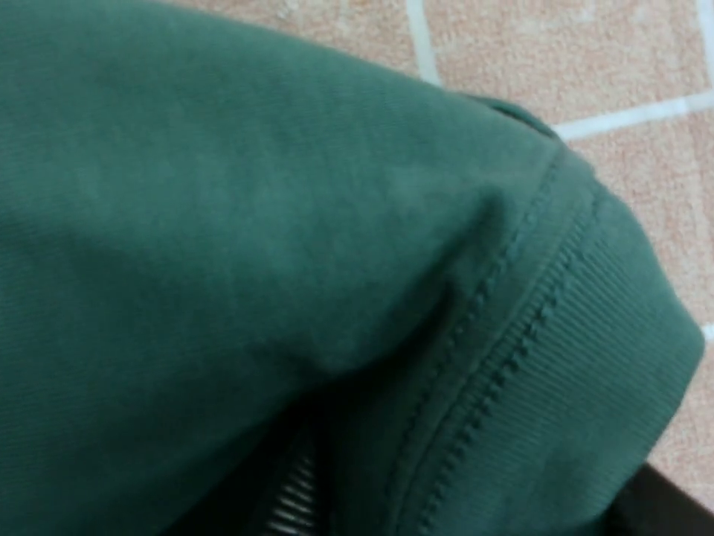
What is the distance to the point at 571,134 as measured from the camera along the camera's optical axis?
0.106m

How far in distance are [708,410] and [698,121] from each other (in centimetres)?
4.7

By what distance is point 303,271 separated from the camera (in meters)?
0.089

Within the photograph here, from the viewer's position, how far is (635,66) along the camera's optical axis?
10.5 cm

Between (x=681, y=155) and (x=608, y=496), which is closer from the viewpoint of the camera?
(x=608, y=496)

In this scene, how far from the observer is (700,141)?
4.13 inches

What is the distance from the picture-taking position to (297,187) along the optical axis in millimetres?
90

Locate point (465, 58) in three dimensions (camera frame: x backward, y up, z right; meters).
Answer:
(-0.106, 0.033, 0.017)

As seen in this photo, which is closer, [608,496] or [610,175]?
[608,496]

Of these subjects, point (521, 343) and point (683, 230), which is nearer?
point (521, 343)

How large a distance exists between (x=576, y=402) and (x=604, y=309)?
12mm

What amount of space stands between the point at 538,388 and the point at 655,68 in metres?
0.059

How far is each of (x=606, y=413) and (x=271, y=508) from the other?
0.140 ft

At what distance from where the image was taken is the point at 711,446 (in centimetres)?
10.9

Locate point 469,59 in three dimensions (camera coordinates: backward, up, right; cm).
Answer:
(-10.6, 3.3, 1.8)

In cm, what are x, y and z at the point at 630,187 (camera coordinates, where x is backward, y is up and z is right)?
(-10.6, 1.3, 4.4)

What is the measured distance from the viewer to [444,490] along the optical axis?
8.0 centimetres

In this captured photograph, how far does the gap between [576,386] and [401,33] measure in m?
0.061

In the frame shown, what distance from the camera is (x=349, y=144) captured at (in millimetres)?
91

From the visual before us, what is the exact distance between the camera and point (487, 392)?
0.078 metres

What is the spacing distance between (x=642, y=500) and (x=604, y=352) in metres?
0.019
